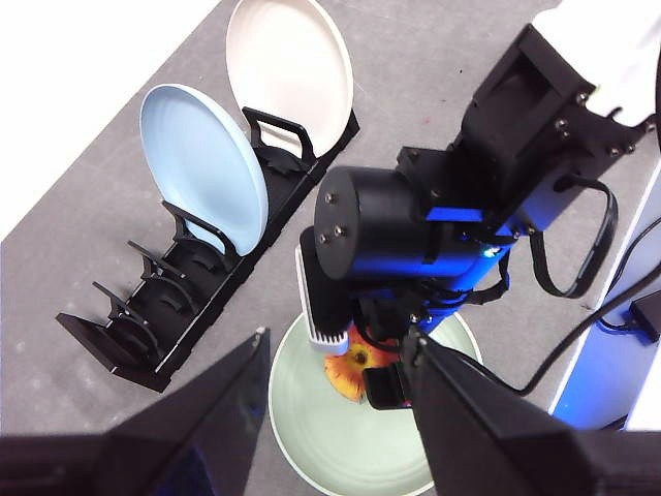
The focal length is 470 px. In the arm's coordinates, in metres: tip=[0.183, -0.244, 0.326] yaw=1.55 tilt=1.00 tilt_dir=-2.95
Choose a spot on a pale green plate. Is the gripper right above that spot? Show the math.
Pale green plate: at (349, 448)
Going straight down, the gripper lands at: (463, 494)
Gap right in the image ≈ -0.095 m
Gap up in the image ≈ 0.040 m
Image right, in the arm's axes = (cos(yaw), sin(yaw)) = (cos(1.55), sin(1.55)) = (0.021, 1.000)
Image up, in the arm's axes = (-sin(yaw), cos(yaw)) = (-1.000, 0.021)
Move = gap right * image right + gap up * image up = -0.095 * (0.021, 1.000) + 0.040 * (-1.000, 0.021) = (-0.042, -0.094) m
Target = tip + move = (0.183, -0.244) + (-0.042, -0.094) = (0.141, -0.338) m
Length of the move = sqrt((-0.042)^2 + (-0.094)^2) = 0.103 m
Lined up (within 0.02 m)? 0.103 >= 0.02, so no
